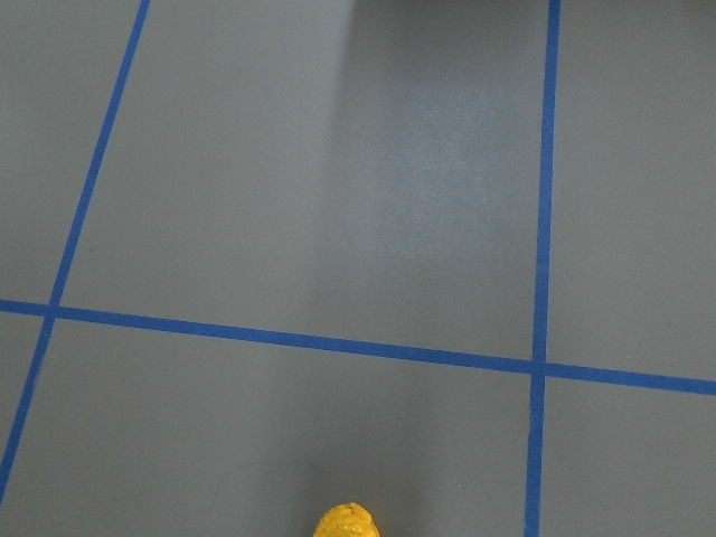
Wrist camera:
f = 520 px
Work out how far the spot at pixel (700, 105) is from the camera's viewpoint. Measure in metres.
0.434m
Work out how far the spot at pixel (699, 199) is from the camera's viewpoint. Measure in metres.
0.413m
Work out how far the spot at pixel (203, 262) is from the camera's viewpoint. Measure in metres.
0.438m
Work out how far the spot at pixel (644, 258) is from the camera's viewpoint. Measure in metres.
0.404m
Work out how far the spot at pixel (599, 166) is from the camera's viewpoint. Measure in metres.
0.428m
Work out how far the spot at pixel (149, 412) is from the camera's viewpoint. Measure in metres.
0.408m
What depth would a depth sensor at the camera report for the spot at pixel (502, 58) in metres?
0.463m
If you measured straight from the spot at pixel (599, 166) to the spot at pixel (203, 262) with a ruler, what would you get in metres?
0.341m
